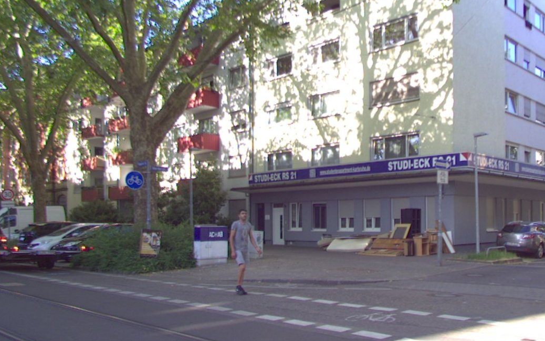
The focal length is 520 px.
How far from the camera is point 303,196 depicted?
96.3 feet

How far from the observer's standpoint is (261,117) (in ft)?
108

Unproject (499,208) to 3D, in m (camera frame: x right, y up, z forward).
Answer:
(11.42, -1.79, 25.13)

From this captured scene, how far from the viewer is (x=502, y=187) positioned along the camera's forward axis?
25.4 metres

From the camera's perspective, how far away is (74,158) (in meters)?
54.2

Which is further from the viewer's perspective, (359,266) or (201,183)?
(201,183)

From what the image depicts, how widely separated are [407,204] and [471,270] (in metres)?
8.99

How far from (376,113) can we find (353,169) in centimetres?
328

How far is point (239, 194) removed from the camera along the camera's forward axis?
3415cm

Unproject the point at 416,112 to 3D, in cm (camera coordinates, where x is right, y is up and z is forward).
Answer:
(679, 269, 2431)

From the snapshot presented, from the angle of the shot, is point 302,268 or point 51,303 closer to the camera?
point 51,303

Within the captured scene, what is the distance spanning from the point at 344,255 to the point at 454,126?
24.7 feet

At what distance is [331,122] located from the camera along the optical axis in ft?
93.4

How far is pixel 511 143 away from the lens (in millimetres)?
27152

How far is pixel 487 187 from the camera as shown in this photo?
79.4 feet

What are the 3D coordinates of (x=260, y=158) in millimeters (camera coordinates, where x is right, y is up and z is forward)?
(-659, 711, 32762)

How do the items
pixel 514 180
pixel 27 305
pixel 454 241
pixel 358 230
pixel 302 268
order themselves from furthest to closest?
pixel 358 230
pixel 514 180
pixel 454 241
pixel 302 268
pixel 27 305

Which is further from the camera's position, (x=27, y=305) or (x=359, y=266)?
(x=359, y=266)

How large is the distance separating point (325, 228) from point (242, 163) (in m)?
8.35

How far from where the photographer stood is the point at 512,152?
91.3 feet

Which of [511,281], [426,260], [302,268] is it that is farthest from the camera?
[426,260]

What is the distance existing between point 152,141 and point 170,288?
375 inches

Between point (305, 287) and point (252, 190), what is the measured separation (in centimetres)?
1789
